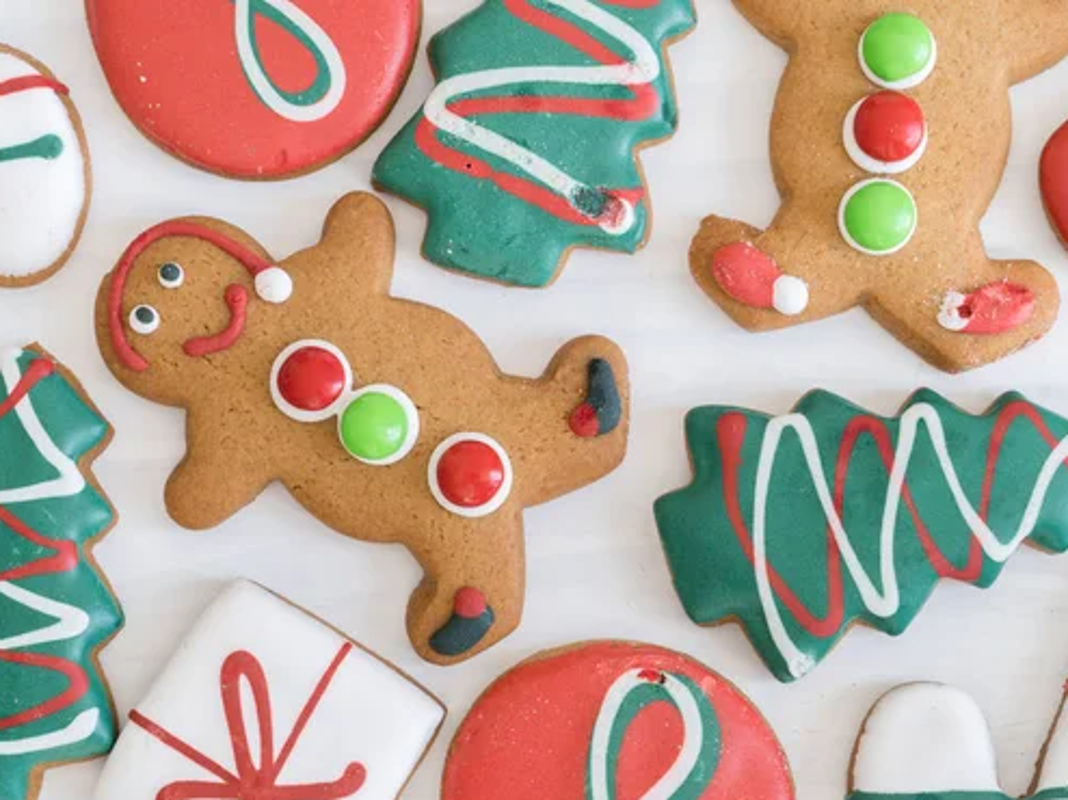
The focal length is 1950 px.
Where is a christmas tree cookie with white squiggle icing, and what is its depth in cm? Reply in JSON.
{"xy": [863, 511], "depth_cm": 37.7}
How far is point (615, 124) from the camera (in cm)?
37.7
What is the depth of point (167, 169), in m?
0.38
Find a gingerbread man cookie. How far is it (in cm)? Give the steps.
Pixel: (357, 405)
Edges: (115, 271), (548, 500)
Size in the image = √((548 − 115)² + (500 − 271)²) = 490 px
Physical size ≈ 9.4 cm
Depth = focal length × physical size / size in the image = 1950 × 9.4 / 490 = 37.4 cm
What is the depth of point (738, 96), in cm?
38.8
